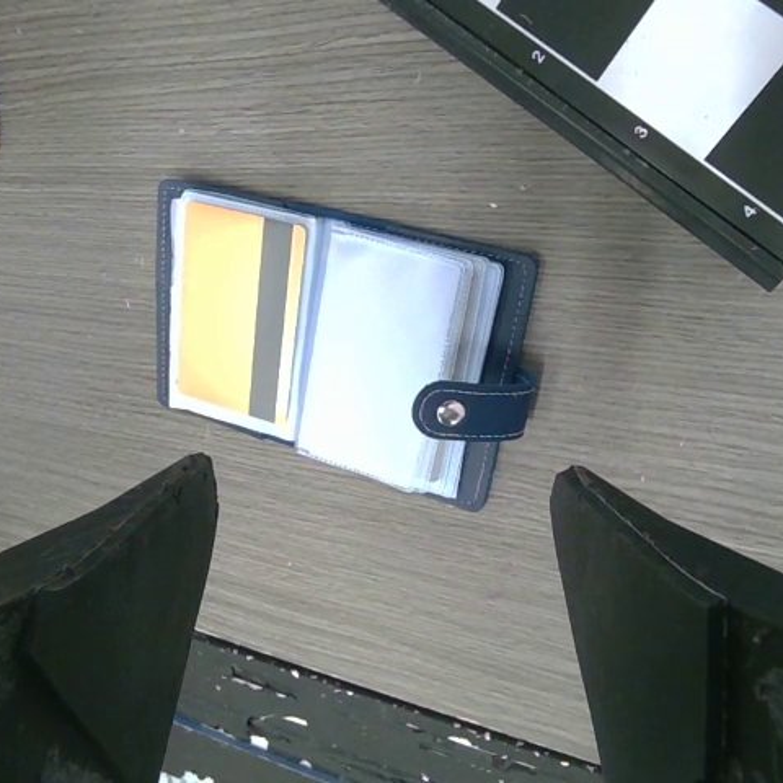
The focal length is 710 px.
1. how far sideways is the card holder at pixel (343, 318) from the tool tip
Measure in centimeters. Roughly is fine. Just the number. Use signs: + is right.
-2
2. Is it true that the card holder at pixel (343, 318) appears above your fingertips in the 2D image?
yes
